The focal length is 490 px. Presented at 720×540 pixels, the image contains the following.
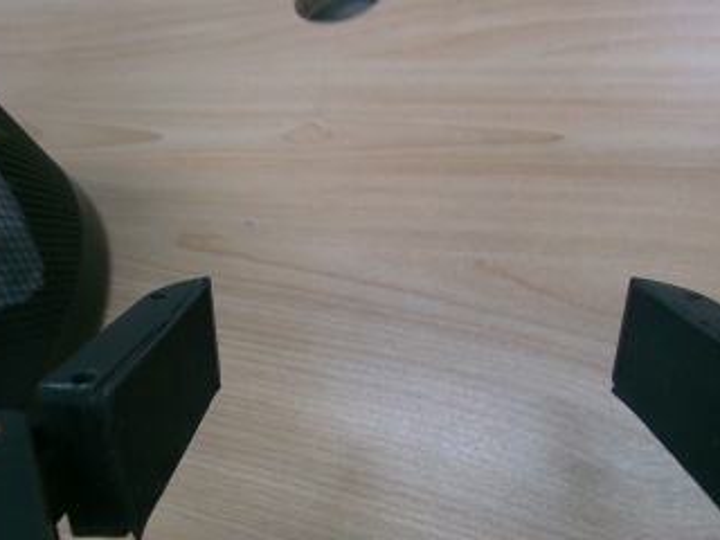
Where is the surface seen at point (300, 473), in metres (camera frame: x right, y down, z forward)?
(-0.018, 0.062, 0.148)

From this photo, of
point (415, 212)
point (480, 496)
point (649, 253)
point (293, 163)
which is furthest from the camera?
point (293, 163)

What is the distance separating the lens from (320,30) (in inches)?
9.66

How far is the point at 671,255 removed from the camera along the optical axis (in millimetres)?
153

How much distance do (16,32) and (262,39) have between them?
0.171 metres

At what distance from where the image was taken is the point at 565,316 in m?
0.152

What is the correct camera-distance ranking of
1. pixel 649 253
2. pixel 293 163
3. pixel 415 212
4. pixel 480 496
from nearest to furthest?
1. pixel 480 496
2. pixel 649 253
3. pixel 415 212
4. pixel 293 163

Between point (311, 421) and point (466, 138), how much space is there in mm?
122

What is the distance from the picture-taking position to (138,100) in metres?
0.249

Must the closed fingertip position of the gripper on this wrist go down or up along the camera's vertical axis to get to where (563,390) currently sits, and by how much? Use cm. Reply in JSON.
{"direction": "down", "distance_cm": 2.9}

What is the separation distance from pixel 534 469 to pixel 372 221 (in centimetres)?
10.0

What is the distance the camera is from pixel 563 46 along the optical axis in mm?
205

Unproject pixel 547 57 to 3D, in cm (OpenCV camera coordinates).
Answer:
(8.0, -9.0, 20.4)

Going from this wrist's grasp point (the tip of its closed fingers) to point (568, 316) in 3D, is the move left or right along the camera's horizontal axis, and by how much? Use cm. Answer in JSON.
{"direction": "right", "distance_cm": 5.3}

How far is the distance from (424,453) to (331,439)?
0.094 feet

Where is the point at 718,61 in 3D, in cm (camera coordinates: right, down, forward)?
(13.9, -8.1, 18.3)

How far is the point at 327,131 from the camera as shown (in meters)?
0.211

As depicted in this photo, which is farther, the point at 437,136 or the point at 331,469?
the point at 437,136

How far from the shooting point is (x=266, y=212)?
0.198 meters

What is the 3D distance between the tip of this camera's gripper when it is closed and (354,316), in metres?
0.059

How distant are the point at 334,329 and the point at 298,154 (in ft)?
0.270

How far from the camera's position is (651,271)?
0.152 m

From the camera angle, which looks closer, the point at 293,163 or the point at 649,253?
the point at 649,253

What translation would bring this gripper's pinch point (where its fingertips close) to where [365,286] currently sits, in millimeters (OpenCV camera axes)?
(-10, -1, 61)

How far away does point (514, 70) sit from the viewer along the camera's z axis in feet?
0.670

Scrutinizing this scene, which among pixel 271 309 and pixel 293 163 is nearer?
pixel 271 309

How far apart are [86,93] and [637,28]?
26.8cm
